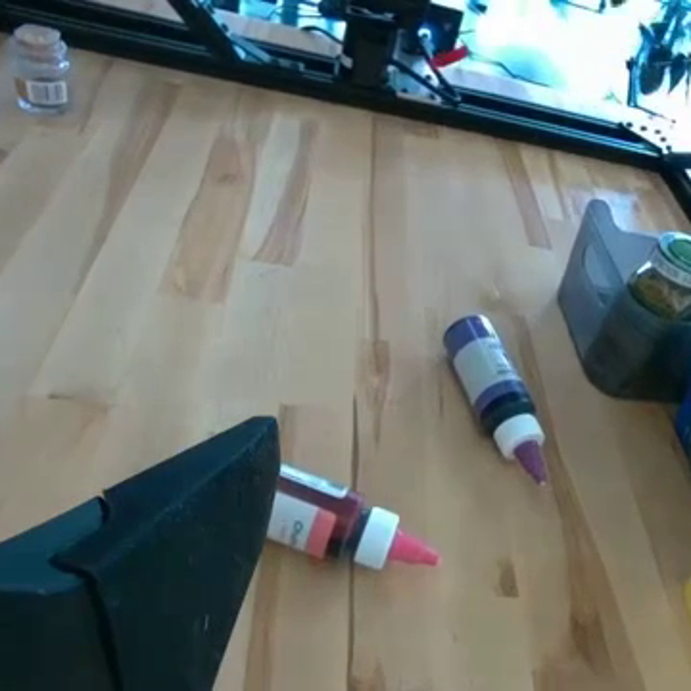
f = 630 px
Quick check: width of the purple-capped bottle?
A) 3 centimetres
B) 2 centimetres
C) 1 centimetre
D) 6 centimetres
A
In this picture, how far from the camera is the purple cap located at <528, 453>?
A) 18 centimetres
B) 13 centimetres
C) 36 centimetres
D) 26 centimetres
C
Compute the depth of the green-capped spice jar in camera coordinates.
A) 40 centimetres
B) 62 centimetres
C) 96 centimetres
A
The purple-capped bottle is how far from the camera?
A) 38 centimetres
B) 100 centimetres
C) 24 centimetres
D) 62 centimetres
A
